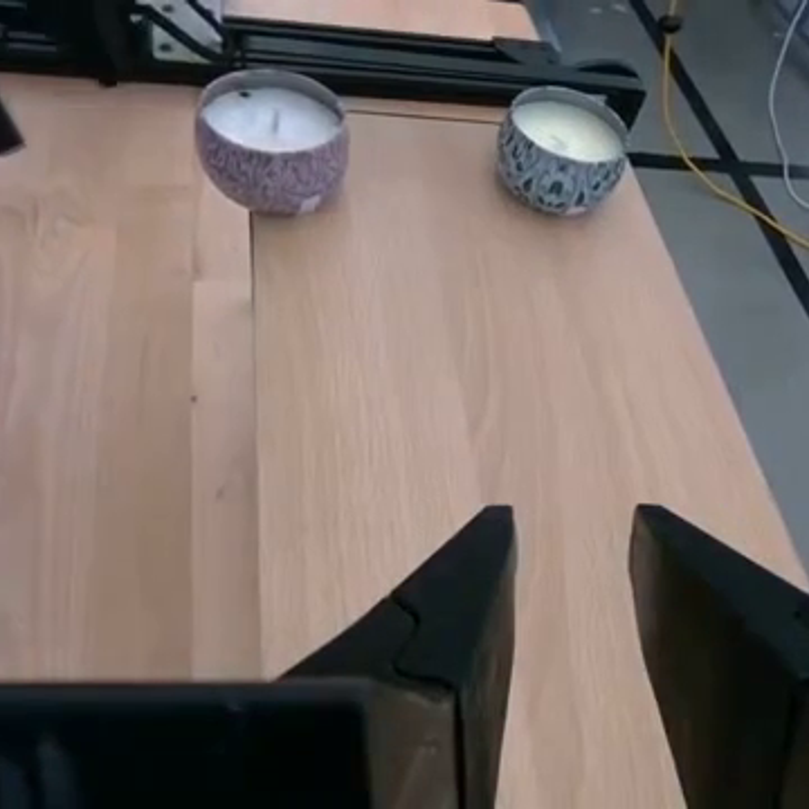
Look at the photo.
Give your best guess for how wide the patterned round tin near (282,183) is.
A: 3.9 cm
B: 5.9 cm
B
How far do you reckon the round white candle near (273,120) is from the patterned round tin near (282,183)?
A: 2.7 cm
B: 5.3 cm
C: 7.5 cm
D: 3.8 cm
A
What is the longest measurement of the round white candle near (273,120)?
A: 3.2 cm
B: 1.1 cm
C: 1.9 cm
D: 5.3 cm
D
